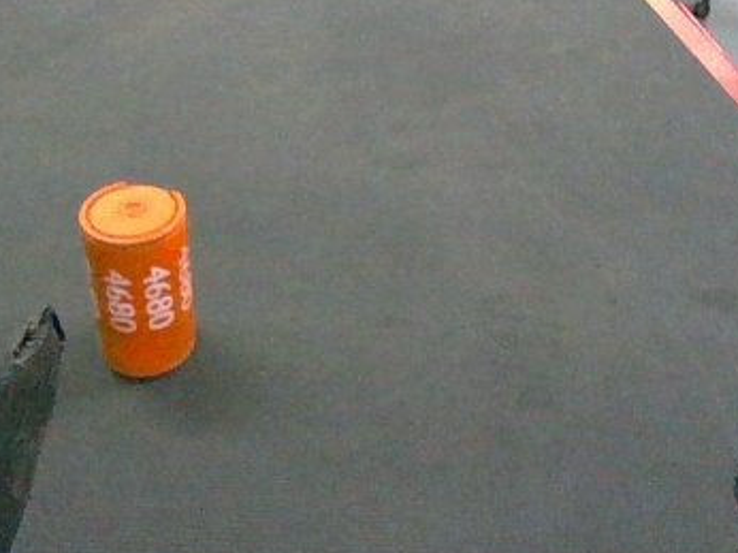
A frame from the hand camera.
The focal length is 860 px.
Query: The orange cap — how wide is it in reality?
(A) 42 millimeters
(B) 87 millimeters
Result: A
Query: Sanity check: how long is the orange cap really?
(A) 178 millimeters
(B) 349 millimeters
(C) 91 millimeters
(D) 46 millimeters
Result: C
Query: From where this photo was taken, how far away is the orange cap?
(A) 221 millimeters
(B) 366 millimeters
Result: B
